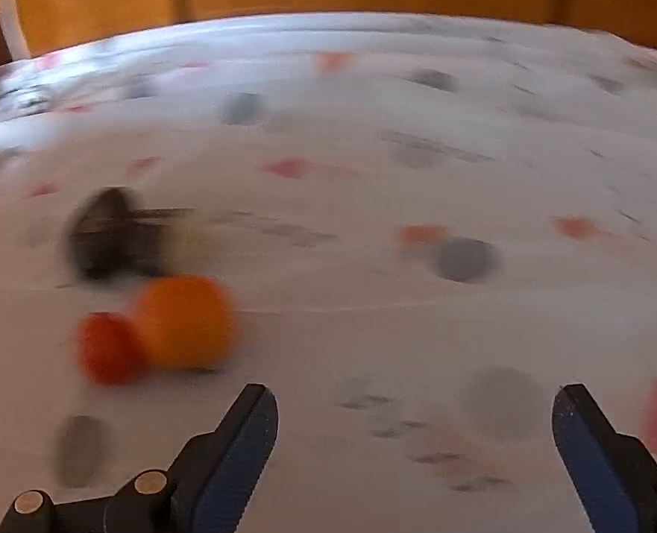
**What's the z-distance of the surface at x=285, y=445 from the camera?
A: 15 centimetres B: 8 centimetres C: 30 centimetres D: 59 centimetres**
A: 15 centimetres

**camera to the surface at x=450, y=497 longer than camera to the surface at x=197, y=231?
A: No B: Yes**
A: No

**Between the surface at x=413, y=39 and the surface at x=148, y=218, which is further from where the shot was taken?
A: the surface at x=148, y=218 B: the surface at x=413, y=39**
B: the surface at x=413, y=39

